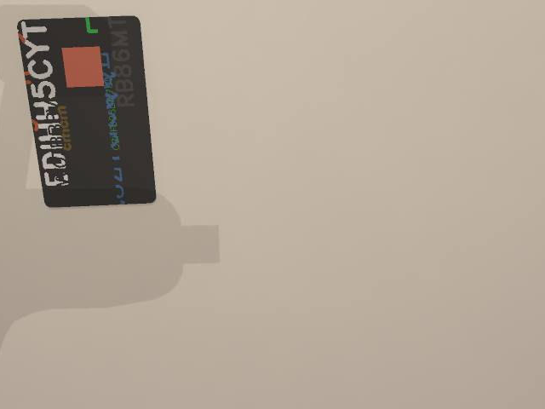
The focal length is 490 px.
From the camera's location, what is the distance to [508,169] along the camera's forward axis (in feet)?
0.819

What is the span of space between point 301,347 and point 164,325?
0.074 meters

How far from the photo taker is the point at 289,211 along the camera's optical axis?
247 mm

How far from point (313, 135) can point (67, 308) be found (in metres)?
0.153

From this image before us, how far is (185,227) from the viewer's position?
0.245 m

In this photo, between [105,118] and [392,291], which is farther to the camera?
[392,291]

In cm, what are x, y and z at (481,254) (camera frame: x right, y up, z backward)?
(10.8, -2.6, -26.1)

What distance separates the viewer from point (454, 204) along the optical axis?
0.252 metres

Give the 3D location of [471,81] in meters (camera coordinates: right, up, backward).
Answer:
(0.093, 0.058, -0.236)

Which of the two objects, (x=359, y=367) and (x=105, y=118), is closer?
(x=105, y=118)

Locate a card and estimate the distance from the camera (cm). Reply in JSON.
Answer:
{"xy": [88, 110], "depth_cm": 22.5}

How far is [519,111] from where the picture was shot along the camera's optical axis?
242 millimetres

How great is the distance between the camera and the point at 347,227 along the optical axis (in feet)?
0.825

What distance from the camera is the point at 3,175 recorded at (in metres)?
0.230

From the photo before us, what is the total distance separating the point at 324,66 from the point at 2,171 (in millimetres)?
160

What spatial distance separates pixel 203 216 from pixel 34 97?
9.5 cm

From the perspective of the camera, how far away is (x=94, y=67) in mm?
220
